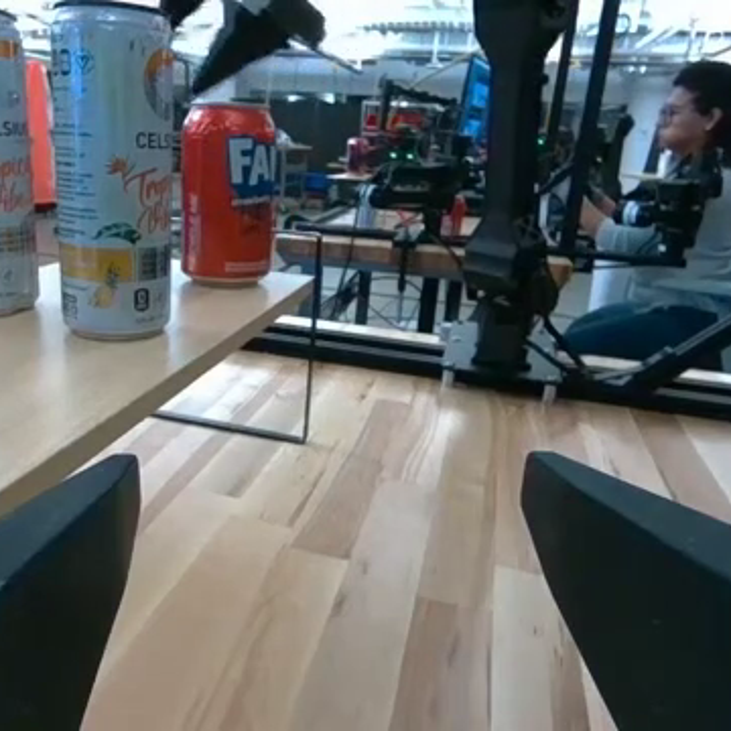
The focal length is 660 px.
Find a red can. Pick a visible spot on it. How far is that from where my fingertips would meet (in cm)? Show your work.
Where the fingertips would meet: at (340, 485), depth ~ 11.0 cm
Red can: at (230, 153), depth ~ 43.5 cm
Ahead = object depth - fingertip depth = 43.5 - 11.0 = 32.5 cm
Right of the fingertips ~ -4.2 cm
Down from the fingertips ~ -16.3 cm
Distance = sqrt(ahead**2 + right**2 + down**2) = sqrt(32.5**2 + (-4.2)**2 + (-16.3)**2) = 36.6 cm
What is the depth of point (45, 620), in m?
0.073
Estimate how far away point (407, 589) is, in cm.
39.1
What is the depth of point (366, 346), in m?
0.818
